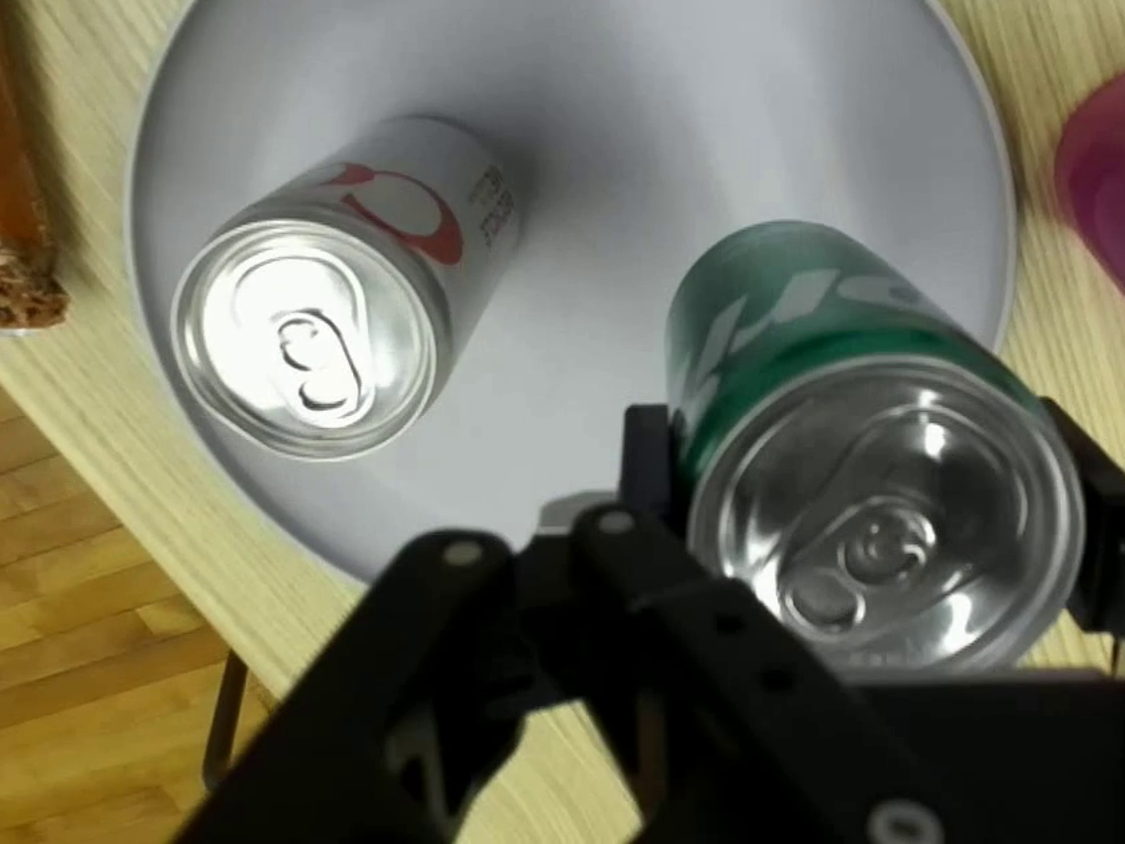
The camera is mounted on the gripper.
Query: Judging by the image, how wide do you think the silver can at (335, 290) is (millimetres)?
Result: 51
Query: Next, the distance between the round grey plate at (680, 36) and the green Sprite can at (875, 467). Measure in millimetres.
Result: 177
